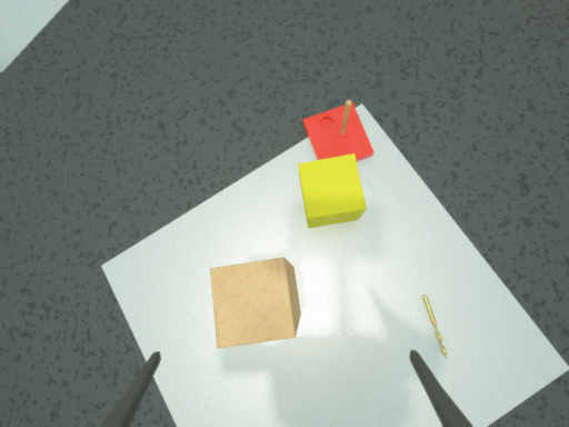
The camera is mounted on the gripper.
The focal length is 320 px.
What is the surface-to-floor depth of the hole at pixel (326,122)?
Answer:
4 mm
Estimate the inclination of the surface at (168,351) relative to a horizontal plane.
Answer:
0°
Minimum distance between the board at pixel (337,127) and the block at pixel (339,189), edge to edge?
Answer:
4 mm
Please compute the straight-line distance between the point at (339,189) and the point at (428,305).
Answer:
143 mm
